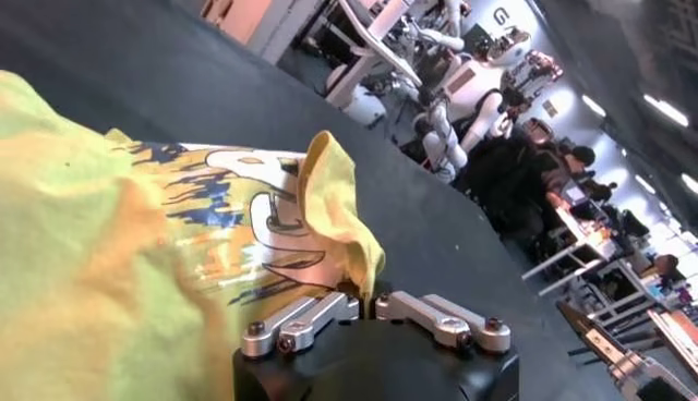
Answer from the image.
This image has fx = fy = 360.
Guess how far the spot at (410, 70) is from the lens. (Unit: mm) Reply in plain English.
The distance between the lens and the spot at (410, 70) is 1486 mm.
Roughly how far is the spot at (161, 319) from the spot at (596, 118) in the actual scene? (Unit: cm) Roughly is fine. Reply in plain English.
The distance from the spot at (161, 319) to the spot at (596, 118) is 780 cm.
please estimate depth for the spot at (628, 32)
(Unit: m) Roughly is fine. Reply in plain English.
In this image, the depth of the spot at (628, 32) is roughly 5.81 m.
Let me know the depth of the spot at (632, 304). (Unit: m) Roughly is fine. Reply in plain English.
Measured from the camera, the spot at (632, 304) is 3.36 m away.
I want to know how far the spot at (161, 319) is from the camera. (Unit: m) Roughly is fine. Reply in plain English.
The spot at (161, 319) sits 0.20 m from the camera.
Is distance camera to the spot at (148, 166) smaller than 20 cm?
nope
